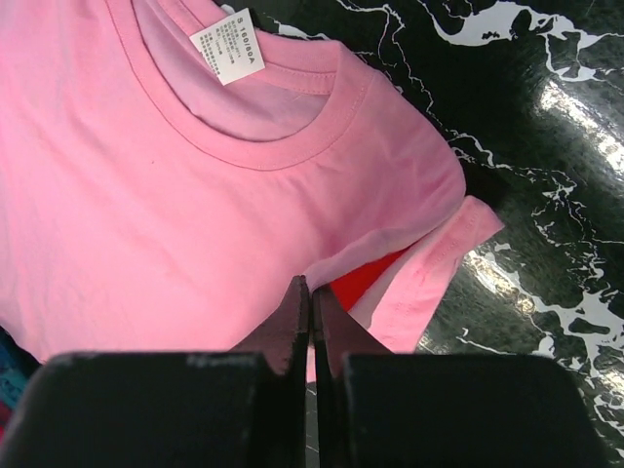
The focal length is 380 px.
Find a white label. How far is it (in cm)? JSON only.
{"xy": [225, 47], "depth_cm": 20.9}
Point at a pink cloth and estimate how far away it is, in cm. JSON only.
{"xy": [146, 195], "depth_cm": 29.5}
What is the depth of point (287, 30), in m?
0.195
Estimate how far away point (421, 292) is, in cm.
20.3
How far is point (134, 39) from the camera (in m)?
0.234
